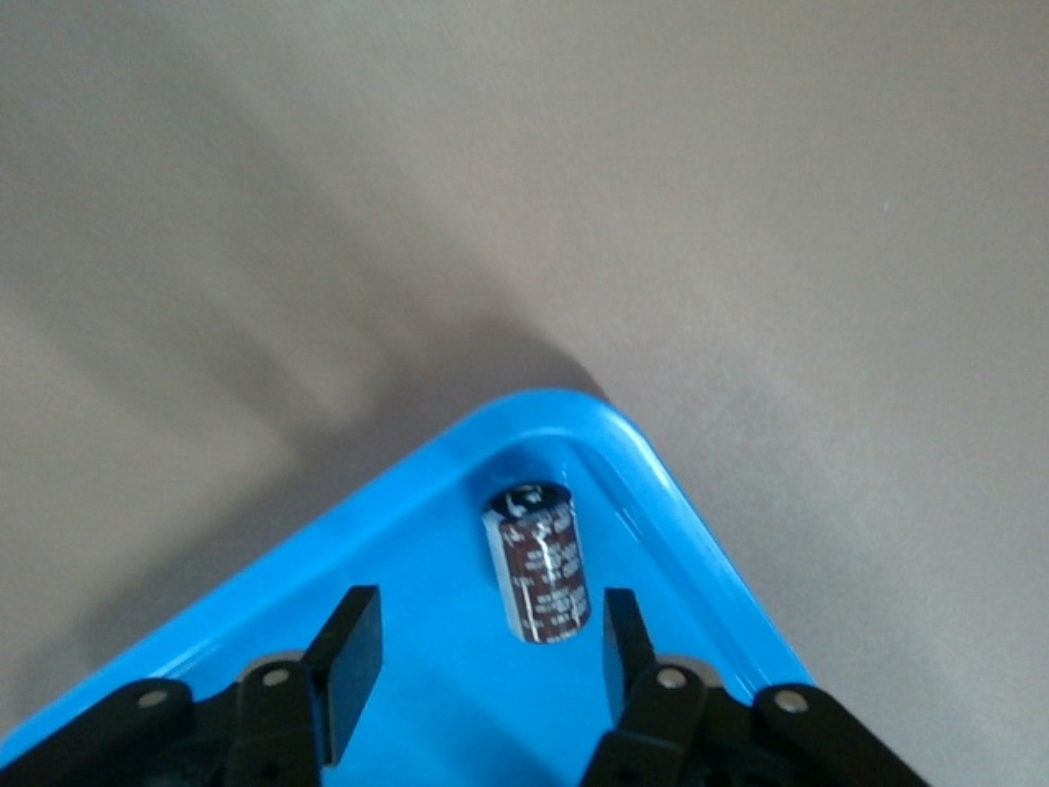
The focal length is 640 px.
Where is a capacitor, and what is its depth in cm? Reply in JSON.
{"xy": [530, 520], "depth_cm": 19.8}
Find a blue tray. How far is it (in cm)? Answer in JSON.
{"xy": [471, 705], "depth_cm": 25.2}
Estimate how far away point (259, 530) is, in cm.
22.8
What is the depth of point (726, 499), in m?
0.231
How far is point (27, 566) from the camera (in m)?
0.228
